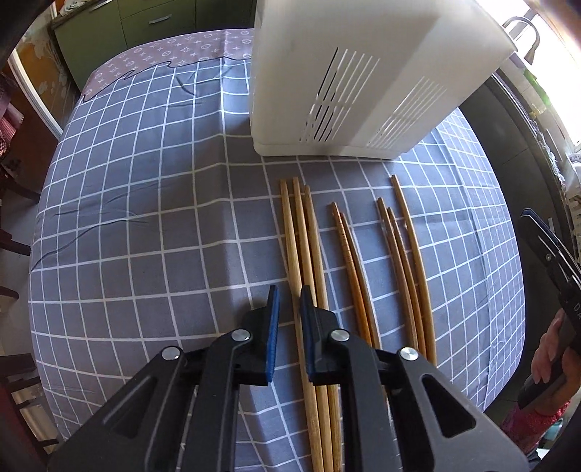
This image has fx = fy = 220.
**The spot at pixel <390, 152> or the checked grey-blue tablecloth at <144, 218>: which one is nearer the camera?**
The checked grey-blue tablecloth at <144, 218>.

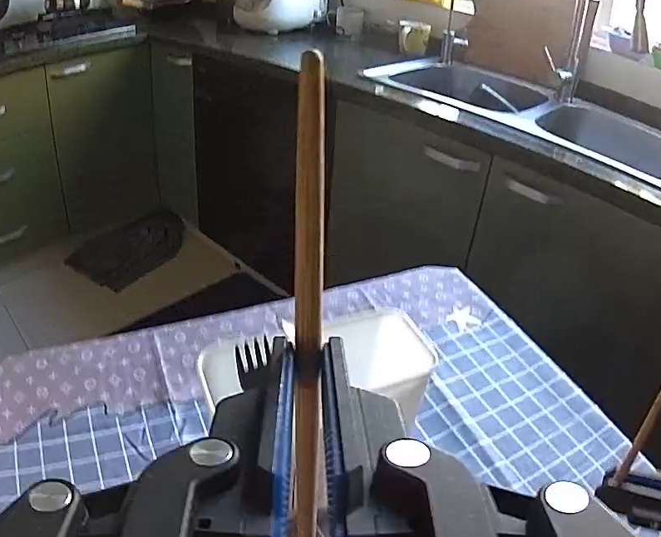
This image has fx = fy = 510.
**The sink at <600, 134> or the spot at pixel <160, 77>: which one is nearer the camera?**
The sink at <600, 134>.

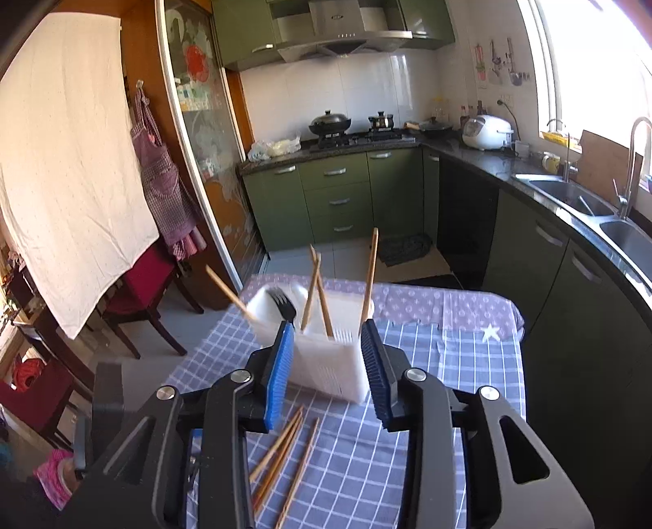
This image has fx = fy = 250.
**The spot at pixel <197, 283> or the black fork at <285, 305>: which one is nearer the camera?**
The black fork at <285, 305>.

